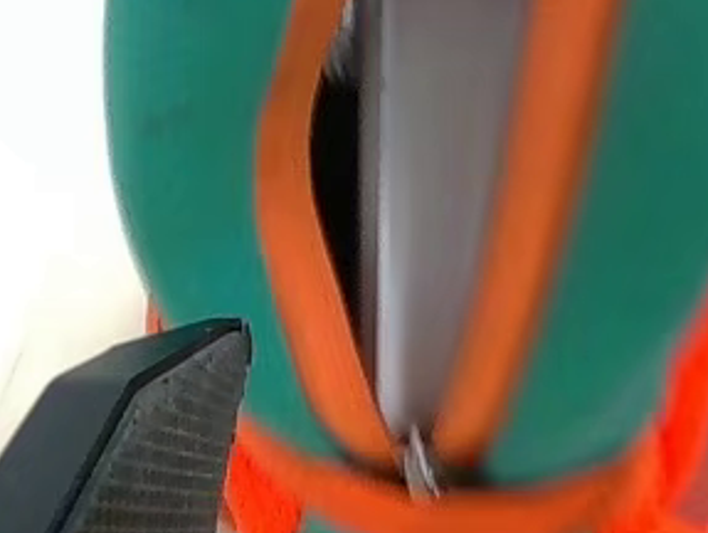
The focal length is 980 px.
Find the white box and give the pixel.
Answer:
[432,171]

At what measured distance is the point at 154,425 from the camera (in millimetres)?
79

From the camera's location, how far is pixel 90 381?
0.267 feet

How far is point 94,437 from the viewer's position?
0.074 meters

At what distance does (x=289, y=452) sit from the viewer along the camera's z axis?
0.448 ft

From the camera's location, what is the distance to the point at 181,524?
0.280 ft

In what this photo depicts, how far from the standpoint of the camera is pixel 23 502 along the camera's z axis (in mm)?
69

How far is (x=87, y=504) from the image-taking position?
2.69 inches

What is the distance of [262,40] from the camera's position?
0.341ft
